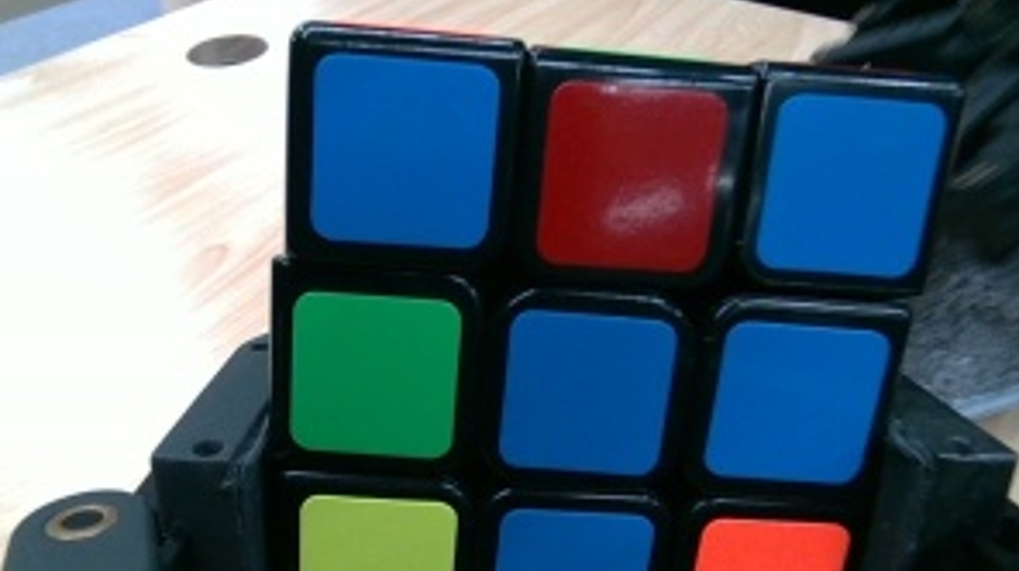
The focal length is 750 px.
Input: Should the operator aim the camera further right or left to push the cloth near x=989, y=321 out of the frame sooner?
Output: left
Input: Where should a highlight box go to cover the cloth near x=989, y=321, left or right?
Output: right
